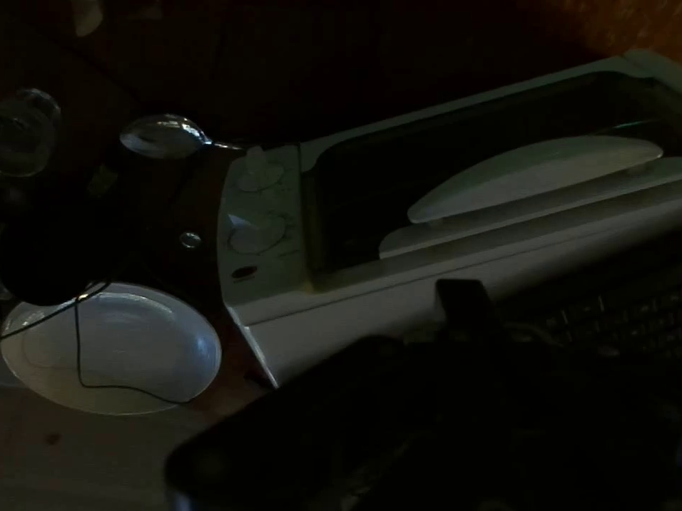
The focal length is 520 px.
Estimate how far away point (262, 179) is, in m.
0.401
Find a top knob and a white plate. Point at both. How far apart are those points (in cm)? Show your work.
Top knob: pixel (256, 234), depth ≈ 35.4 cm
White plate: pixel (114, 350), depth ≈ 58.4 cm
Gap across the image ≈ 23.6 cm
Depth gap = 58.4 - 35.4 = 23.0 cm
Total distance = √(gap across the image² + depth gap²) = √(23.6² + 23.0²) = 33.0 cm
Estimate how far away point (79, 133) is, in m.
0.439
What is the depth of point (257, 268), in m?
0.332
